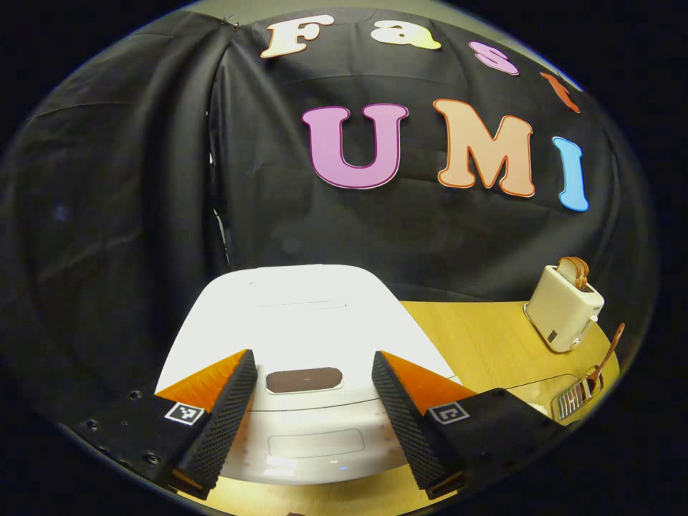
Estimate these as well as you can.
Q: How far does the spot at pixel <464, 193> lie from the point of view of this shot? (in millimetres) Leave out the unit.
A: 539
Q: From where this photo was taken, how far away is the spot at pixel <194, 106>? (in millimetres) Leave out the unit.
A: 419
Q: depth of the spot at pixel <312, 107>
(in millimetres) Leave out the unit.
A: 533
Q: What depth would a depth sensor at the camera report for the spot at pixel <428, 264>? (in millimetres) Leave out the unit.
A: 660
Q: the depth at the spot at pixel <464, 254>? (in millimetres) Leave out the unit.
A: 626
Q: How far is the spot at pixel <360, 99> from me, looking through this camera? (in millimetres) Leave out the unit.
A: 494
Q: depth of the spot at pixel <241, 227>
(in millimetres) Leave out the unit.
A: 666
